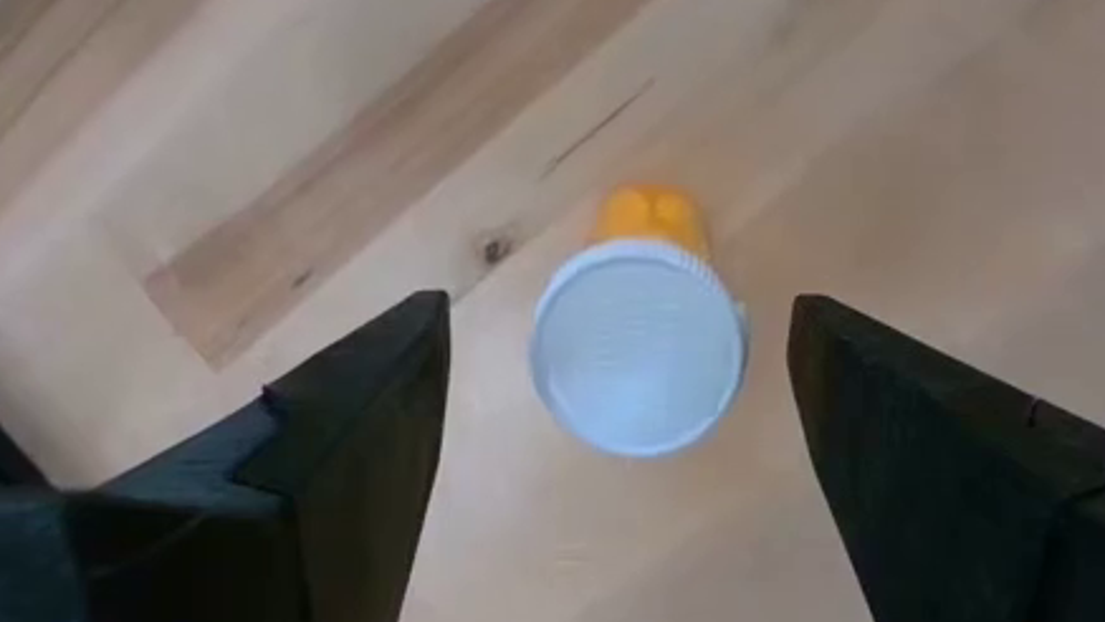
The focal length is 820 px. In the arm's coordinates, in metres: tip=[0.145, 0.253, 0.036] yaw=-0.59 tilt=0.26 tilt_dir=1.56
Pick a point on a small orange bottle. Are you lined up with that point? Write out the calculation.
Small orange bottle: pixel (630, 337)
Where the gripper would land: (638, 334)
Error right in the image: about 0.000 m
Error up in the image: about 0.004 m
Image right, in the arm's axes = (cos(yaw), sin(yaw)) = (cos(-0.59), sin(-0.59)) = (0.831, -0.556)
Image up, in the arm's axes = (-sin(yaw), cos(yaw)) = (0.556, 0.831)
Move = error right * image right + error up * image up = 0.000 * (0.831, -0.556) + 0.004 * (0.556, 0.831) = (0.002, 0.003) m
Goal = tip + move = (0.145, 0.253) + (0.002, 0.003) = (0.147, 0.256) m
Distance to move = sqrt(0.002^2 + 0.003^2) = 0.004 m
Lined up (within 0.02 m)? 0.004 < 0.02, so yes
